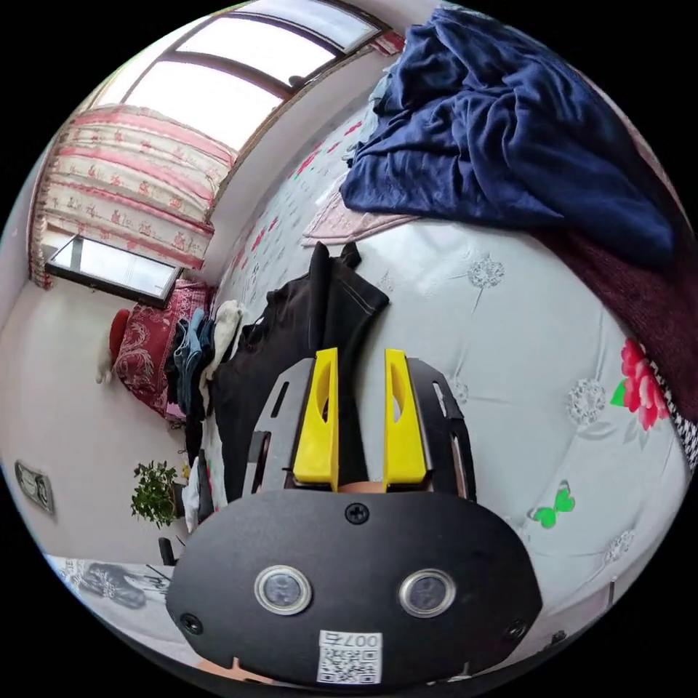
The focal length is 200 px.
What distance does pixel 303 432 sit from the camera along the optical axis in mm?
74

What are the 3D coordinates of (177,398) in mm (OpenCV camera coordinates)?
(-747, 183, 720)

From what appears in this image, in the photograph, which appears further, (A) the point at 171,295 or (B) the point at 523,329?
(A) the point at 171,295

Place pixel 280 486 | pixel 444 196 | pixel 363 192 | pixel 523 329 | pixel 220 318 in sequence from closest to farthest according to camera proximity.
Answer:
pixel 280 486 < pixel 523 329 < pixel 444 196 < pixel 363 192 < pixel 220 318

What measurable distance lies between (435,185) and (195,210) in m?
1.931

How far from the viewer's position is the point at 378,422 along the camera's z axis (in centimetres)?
22.5

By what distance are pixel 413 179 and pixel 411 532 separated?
1.192 ft

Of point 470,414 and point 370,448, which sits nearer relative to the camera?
point 470,414

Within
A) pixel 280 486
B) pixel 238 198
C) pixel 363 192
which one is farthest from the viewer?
pixel 238 198

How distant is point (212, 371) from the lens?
73.4 centimetres

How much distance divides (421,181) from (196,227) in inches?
74.25

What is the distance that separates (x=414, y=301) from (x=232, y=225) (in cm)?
194.7

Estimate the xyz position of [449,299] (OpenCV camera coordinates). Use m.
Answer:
(0.110, -0.061, 0.196)

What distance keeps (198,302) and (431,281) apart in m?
2.073

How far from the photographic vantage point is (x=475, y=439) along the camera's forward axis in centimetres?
14.9

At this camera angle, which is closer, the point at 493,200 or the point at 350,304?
the point at 493,200

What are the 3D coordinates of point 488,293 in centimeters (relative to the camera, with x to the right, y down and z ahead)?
(14.0, -6.3, 16.7)

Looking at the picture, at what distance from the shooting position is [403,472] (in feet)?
0.197

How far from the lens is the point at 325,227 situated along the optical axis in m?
0.421

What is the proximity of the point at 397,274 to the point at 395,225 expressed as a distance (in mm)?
98

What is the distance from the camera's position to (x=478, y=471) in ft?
0.456

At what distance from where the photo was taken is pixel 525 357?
0.134 metres

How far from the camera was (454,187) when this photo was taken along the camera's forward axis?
0.169 m
